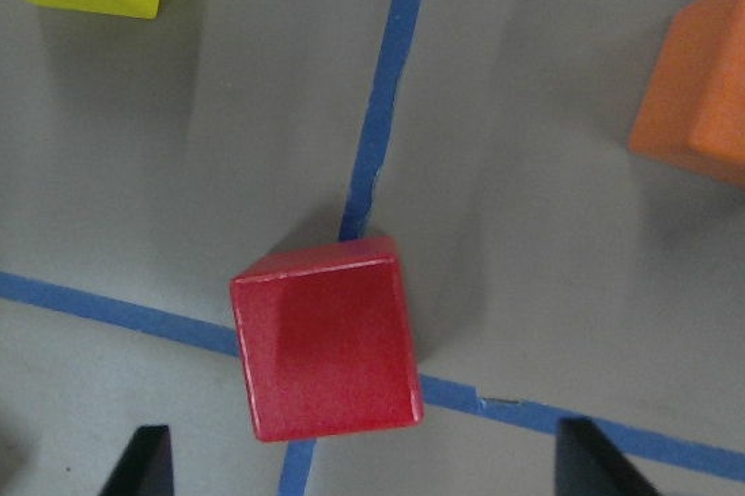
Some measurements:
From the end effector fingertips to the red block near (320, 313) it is 3 cm.
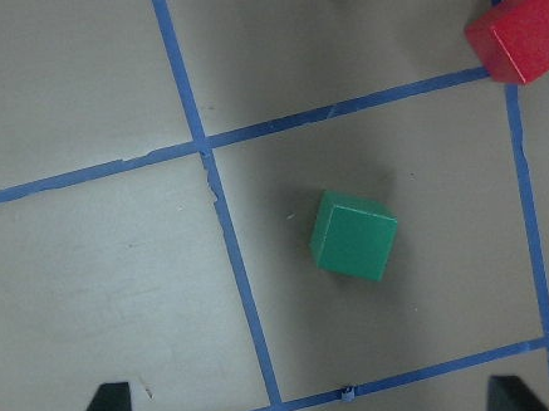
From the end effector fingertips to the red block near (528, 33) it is 33 cm.
